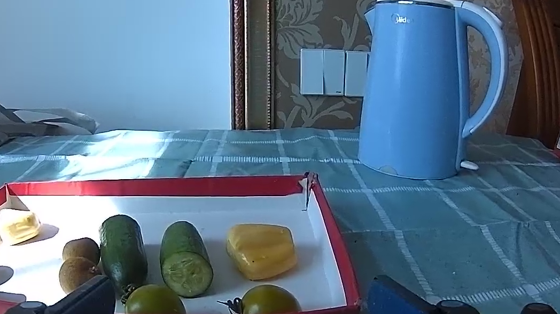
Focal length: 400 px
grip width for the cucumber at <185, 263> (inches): 1.3
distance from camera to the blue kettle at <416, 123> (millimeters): 457
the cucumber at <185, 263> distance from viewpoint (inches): 9.9
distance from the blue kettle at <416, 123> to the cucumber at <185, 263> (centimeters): 34.8
